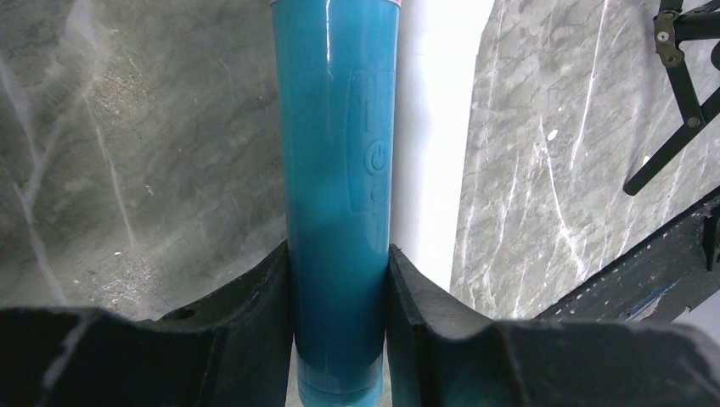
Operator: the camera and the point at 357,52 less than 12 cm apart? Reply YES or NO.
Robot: YES
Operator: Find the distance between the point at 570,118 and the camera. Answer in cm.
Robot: 22.7 cm
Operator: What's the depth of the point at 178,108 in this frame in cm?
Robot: 14.1 cm
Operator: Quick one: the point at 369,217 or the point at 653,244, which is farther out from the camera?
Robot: the point at 653,244
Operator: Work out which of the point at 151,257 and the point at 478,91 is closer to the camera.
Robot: the point at 151,257
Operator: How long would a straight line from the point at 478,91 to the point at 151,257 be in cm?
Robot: 17.6 cm
